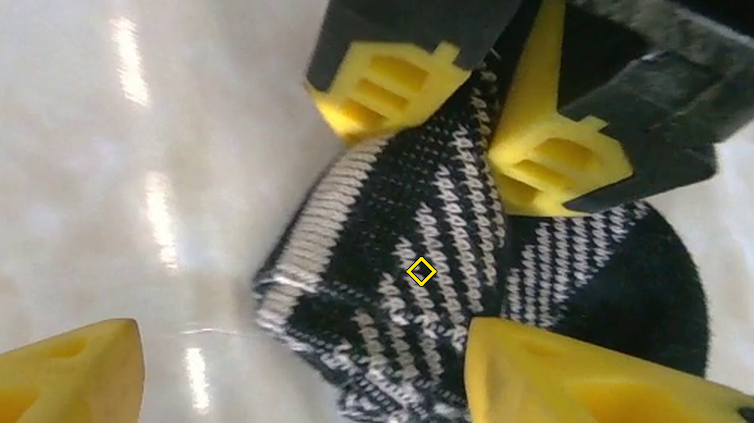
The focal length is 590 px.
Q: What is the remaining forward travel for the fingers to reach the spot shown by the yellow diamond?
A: 18 millimeters
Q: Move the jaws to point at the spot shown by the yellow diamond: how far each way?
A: Right: 22 millimeters, then up: 1 millimeter
